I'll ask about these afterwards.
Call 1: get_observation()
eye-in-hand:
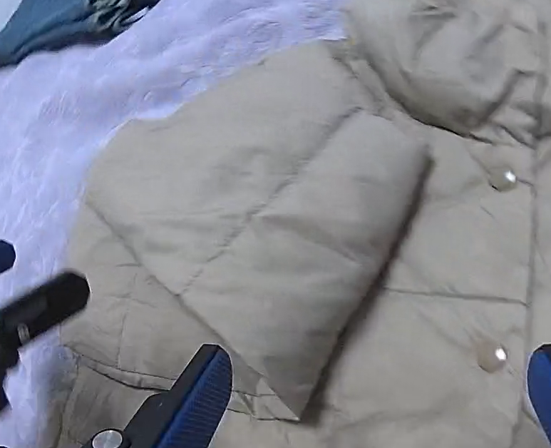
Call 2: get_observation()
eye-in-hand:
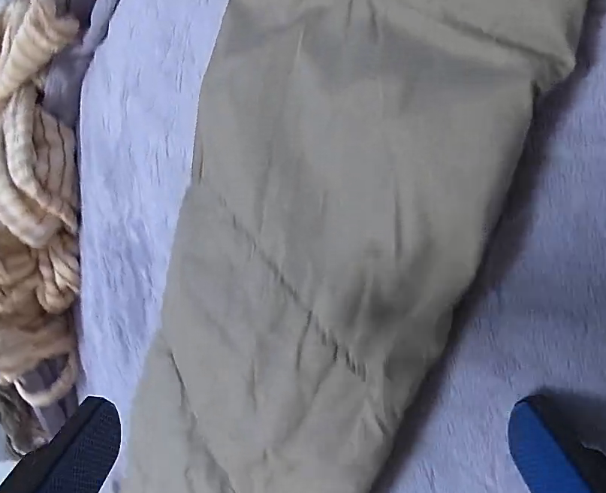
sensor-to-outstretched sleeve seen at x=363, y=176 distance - 132 millimeters
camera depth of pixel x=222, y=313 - 196 millimeters
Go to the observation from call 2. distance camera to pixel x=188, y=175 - 245 millimeters
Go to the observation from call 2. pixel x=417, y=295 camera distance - 121 millimeters
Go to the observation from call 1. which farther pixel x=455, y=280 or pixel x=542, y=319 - pixel x=455, y=280
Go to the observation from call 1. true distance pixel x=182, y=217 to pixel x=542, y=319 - 193 millimeters
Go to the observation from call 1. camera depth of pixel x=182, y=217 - 241 millimeters
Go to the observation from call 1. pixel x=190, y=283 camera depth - 217 millimeters
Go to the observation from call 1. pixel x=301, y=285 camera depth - 204 millimeters
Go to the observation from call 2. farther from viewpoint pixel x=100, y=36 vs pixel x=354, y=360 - pixel x=100, y=36
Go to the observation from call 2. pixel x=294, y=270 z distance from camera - 160 millimeters
